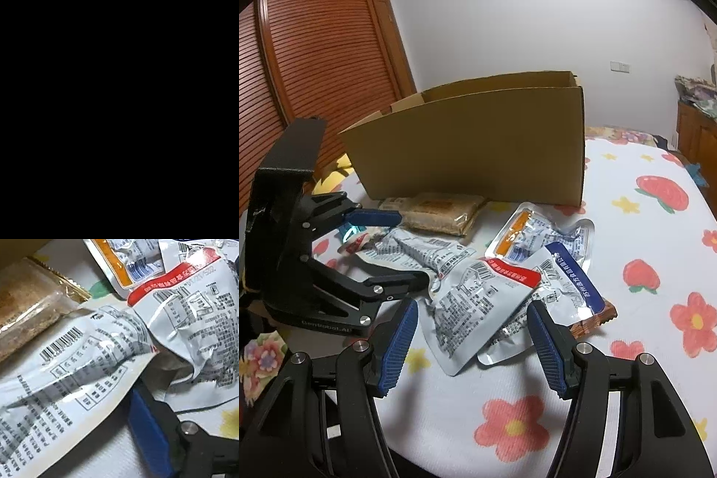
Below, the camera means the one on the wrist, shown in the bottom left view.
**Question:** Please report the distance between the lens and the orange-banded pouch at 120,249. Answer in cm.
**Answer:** 16.2 cm

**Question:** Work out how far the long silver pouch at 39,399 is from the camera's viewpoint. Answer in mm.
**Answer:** 112 mm

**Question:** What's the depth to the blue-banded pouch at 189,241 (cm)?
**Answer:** 15.9 cm

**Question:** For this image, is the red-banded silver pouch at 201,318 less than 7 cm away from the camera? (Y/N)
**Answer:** N

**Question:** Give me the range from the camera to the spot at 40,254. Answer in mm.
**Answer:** 180 mm

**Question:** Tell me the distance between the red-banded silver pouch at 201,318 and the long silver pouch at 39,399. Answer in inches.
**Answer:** 3.7 in

